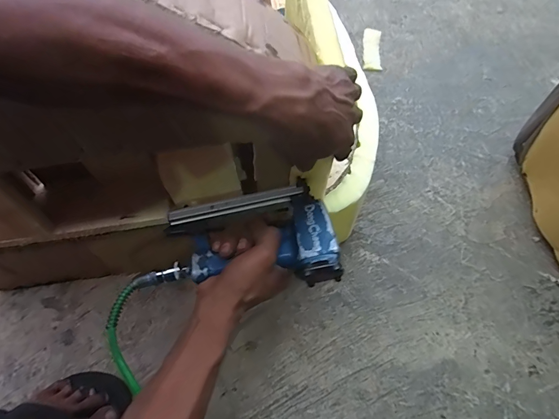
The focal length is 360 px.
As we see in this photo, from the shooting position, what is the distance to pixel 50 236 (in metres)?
0.53

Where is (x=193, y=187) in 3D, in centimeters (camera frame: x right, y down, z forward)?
(-11.4, -3.0, 47.8)

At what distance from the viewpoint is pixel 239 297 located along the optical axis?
37.3cm

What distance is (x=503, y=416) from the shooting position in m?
0.54

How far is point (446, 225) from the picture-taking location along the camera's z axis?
697 mm

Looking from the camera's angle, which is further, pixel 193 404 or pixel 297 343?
pixel 297 343

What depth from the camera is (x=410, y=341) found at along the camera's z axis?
1.953 feet

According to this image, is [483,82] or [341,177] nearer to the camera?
[341,177]

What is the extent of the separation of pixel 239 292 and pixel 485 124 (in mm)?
744

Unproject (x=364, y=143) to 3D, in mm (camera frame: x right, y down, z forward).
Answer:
(145, -112, 612)

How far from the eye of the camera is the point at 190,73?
23.4 cm

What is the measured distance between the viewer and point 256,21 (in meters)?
0.33

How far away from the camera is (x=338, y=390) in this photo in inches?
22.13

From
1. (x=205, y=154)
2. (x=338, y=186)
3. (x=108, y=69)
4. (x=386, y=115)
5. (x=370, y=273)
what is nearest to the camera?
(x=108, y=69)

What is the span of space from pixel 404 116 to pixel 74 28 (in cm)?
77.9

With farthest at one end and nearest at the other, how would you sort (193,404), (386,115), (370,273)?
(386,115) > (370,273) > (193,404)

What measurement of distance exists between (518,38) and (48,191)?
117.7 centimetres

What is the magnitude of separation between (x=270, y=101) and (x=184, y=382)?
0.27m

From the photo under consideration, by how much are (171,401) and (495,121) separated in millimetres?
871

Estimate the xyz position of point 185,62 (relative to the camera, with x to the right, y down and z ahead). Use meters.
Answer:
(-0.060, -0.094, 0.229)

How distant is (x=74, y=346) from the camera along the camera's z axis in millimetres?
606

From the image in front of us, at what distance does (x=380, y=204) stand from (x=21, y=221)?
1.991ft

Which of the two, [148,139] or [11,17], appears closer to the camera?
[11,17]
